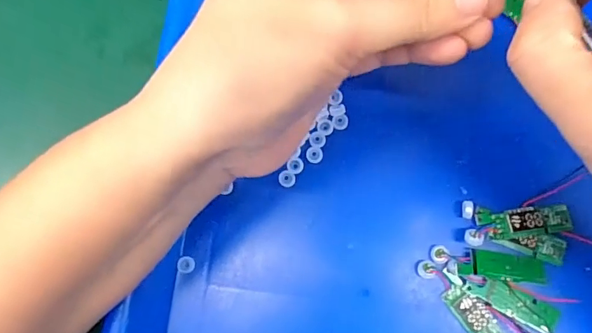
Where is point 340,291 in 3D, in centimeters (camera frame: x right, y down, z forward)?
(2.3, 6.4, 23.3)

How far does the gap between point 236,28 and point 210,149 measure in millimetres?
37

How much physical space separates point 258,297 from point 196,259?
0.036 meters

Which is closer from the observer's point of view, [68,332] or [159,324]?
[68,332]

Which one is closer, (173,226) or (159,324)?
(173,226)

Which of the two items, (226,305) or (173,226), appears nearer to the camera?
(173,226)

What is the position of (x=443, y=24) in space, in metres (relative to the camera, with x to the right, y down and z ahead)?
(0.048, -0.046, 0.145)

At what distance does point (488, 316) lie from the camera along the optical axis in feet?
0.653

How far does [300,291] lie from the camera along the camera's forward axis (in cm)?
23.2

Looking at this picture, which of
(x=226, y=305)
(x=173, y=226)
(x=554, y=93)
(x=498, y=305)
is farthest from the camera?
(x=226, y=305)

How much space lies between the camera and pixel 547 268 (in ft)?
0.662

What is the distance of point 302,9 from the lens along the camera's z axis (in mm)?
131

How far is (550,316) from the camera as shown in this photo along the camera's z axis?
0.653 ft

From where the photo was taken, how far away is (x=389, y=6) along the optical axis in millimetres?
136

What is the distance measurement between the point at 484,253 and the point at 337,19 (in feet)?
0.431

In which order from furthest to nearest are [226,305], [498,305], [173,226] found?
1. [226,305]
2. [498,305]
3. [173,226]

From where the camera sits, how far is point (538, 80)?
129 millimetres

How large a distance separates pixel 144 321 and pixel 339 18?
0.495 feet

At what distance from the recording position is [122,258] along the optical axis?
0.524 feet

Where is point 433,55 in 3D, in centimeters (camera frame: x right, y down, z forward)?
(4.9, -4.0, 16.0)

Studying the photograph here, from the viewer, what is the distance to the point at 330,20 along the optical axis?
0.429ft

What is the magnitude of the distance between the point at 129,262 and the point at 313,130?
0.334 ft

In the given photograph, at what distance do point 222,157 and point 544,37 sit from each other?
10.3 centimetres
